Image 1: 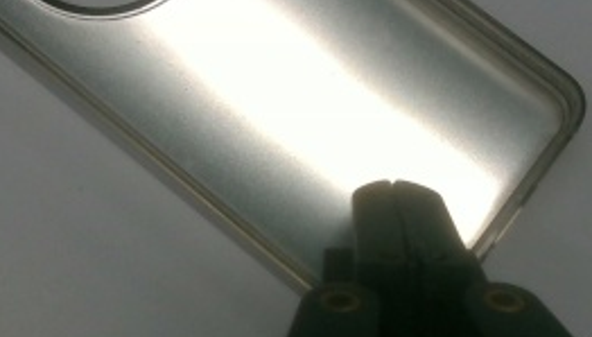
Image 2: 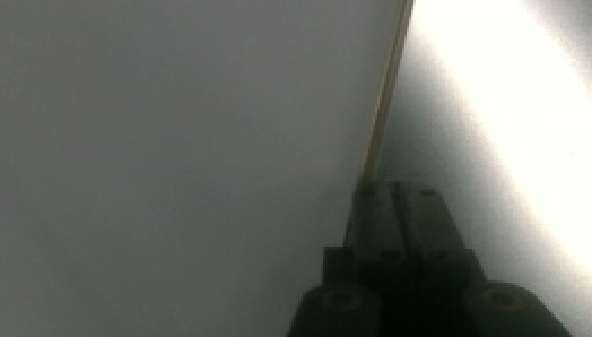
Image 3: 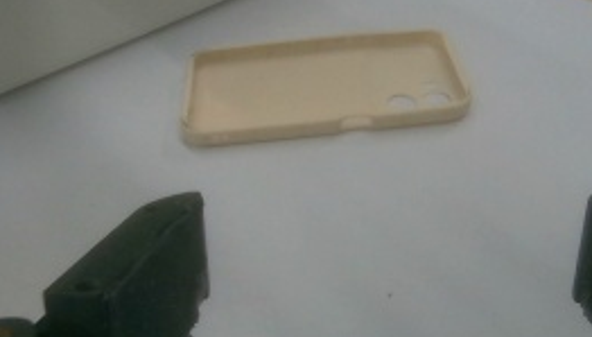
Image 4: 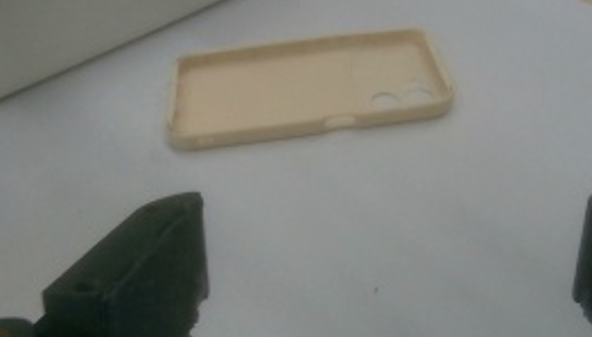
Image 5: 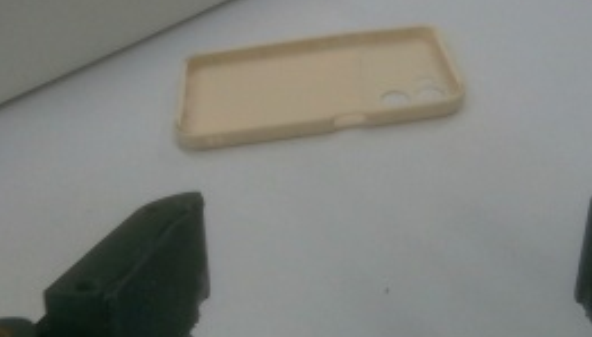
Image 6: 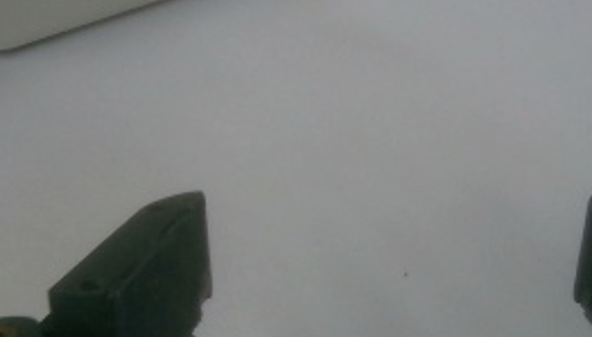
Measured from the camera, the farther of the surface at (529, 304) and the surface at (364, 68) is the surface at (364, 68).
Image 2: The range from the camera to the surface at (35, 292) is 133 millimeters.
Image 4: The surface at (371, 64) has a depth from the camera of 315 millimeters.
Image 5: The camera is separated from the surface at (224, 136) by 275 millimeters.
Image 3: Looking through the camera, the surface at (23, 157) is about 289 millimeters away.
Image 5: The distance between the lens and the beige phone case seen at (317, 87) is 302 millimeters.
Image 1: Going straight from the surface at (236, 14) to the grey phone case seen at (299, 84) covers 26 millimeters.
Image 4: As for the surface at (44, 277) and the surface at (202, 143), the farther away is the surface at (202, 143).
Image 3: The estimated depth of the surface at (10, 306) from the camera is 226 millimeters.
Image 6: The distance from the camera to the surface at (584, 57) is 283 millimeters.
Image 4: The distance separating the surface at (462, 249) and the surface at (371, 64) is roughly 145 millimeters.
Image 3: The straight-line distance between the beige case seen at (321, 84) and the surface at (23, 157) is 173 millimeters.
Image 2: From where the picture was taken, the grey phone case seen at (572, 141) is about 115 millimeters away.
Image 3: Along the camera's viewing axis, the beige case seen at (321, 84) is 304 millimeters out.
